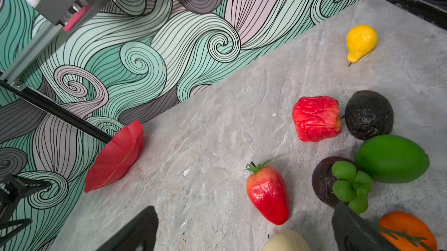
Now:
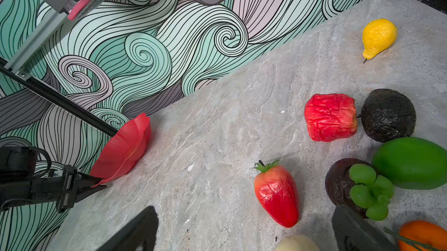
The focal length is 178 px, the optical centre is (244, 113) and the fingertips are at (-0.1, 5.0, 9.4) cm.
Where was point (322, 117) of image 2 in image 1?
[308, 118]
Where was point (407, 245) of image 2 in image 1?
[386, 234]
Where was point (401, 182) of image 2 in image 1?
[379, 177]
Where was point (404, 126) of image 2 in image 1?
[382, 124]
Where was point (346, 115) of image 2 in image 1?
[330, 116]
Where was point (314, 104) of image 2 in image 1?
[301, 106]
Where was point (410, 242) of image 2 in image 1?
[387, 231]
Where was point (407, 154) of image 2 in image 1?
[383, 149]
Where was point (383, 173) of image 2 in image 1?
[363, 169]
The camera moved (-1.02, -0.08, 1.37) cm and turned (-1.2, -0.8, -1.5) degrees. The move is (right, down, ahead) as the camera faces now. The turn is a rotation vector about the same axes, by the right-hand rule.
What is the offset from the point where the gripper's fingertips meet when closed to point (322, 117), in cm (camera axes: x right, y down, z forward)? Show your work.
Same point in image 1: (308, 118)
Lens distortion: small
Without the rotation = (308, 118) rotated by (1.2, 0.8, 1.5) degrees = (311, 116)
Parallax in x = 311 - 322 = -11 px
Pixels from centre = 311 - 244 = 67 px
Depth = (focal length · move right - pixels from centre · move ahead) / parallax = (178 · (-1.02) - 67 · 1.37) / (-11) = (-181.56 - 91.79) / (-11) = -273.35 / (-11) = 24.9 cm
Right of the camera = (x - centre x) · depth / focal length = (322 - 244) · 24.9 / 178 = 10.9 cm
Down from the camera = (y - centre y) · depth / focal length = (117 - 113) · 24.9 / 178 = 0.6 cm
From the fingertips = (right, down, depth) - fingertips = (10.9, 0.6, 24.9) - (-0.1, 5.0, 9.4) = (11.0, -4.4, 15.5) cm
Would the fingertips close on that exact spot? no
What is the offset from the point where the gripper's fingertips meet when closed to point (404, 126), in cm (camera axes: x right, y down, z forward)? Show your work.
Same point in image 1: (382, 124)
Lens distortion: small
Without the rotation = (382, 124) rotated by (1.2, 0.8, 1.5) degrees = (386, 124)
Parallax in x = 386 - 404 = -18 px
Pixels from centre = 386 - 244 = 142 px
Depth = (focal length · move right - pixels from centre · move ahead) / parallax = (178 · (-1.02) - 142 · 1.37) / (-18) = (-181.56 - 194.54) / (-18) = -376.1 / (-18) = 20.9 cm
Right of the camera ≈ 18.7 cm
Down from the camera ≈ 1.4 cm
From the fingertips = (right, down, depth) - fingertips = (18.7, 1.4, 20.9) - (-0.1, 5.0, 9.4) = (18.8, -3.6, 11.5) cm
Would the fingertips close on that exact spot? no
